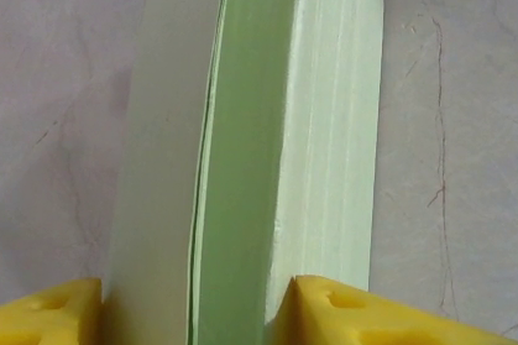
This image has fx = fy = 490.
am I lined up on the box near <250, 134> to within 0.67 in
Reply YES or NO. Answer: NO
